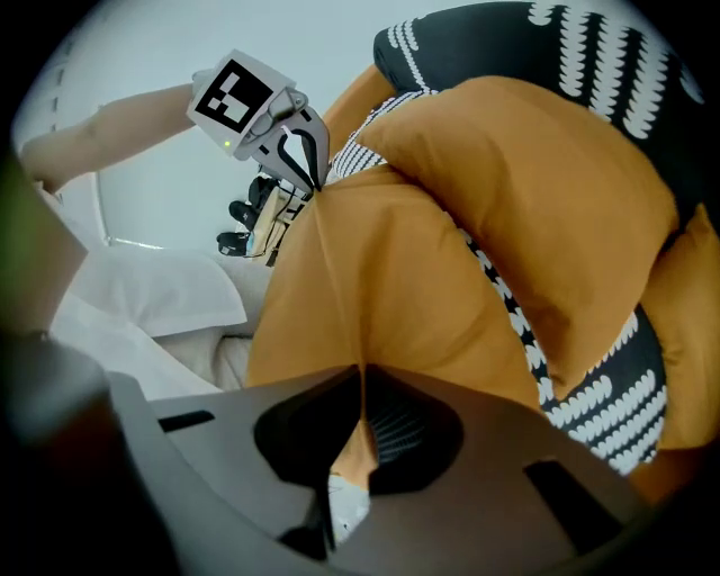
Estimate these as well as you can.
Input: Ranking the point at (218,189) and the point at (269,146) by distance from the camera, which comes out farther?
Output: the point at (218,189)
Input: Ranking the point at (277,189) and the point at (345,169) by distance from the camera, which comes out farther?
Output: the point at (277,189)
Input: Ranking the point at (260,237) and the point at (357,158) by distance from the camera, which comes out farther?
Output: the point at (260,237)
Input: In this picture, how far from the camera is the point at (260,149)?
Output: around 148 millimetres
Input: Measure how far the point at (269,146) and the point at (260,237) are from each other.
Output: around 1522 millimetres
Input: Quick check: how far is the point at (260,149) from the point at (277,189)?
Output: around 1642 millimetres
